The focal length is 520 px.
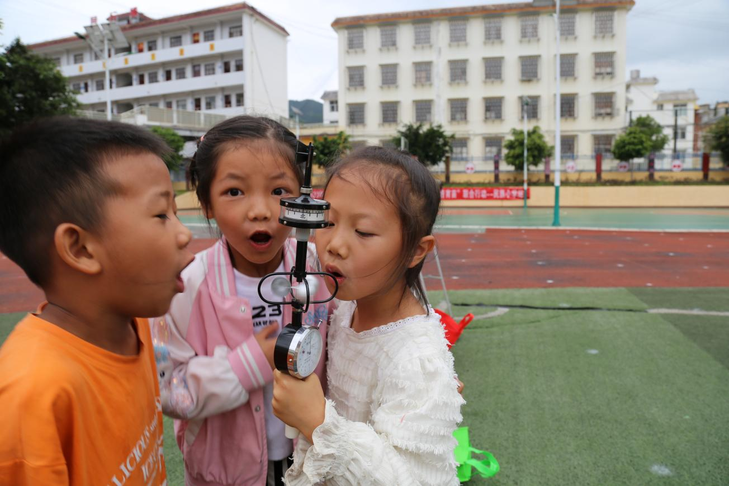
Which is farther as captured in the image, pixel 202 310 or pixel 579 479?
pixel 579 479

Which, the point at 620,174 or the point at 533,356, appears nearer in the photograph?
the point at 533,356

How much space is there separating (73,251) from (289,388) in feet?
1.55

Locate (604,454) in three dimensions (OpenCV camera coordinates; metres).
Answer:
(1.28, 1.13, 2.78)

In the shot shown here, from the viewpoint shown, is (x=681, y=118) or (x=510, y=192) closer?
(x=510, y=192)

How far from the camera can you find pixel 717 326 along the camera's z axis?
488 cm

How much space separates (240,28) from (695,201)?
30.1 m

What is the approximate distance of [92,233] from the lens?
3.17 feet

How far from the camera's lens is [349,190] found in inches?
45.8

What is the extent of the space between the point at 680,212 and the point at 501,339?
20.6 m

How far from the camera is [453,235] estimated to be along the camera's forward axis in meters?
13.2

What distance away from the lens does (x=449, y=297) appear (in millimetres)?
6402

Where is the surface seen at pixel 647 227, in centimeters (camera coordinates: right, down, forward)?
(808, -45, 1488)

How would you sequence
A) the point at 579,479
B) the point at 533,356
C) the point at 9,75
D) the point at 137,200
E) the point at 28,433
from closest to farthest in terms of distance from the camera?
the point at 28,433
the point at 137,200
the point at 579,479
the point at 533,356
the point at 9,75

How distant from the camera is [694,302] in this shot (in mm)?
5793

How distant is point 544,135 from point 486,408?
33.4m

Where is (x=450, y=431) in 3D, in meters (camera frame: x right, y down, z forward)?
(0.18, 0.39, 1.09)

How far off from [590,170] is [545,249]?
2391cm

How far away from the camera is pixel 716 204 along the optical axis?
82.5ft

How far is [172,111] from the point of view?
95.5ft

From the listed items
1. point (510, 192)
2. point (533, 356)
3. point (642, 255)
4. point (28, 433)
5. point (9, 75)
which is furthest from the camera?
point (510, 192)

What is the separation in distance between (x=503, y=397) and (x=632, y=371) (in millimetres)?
1134

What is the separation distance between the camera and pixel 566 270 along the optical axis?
8281mm
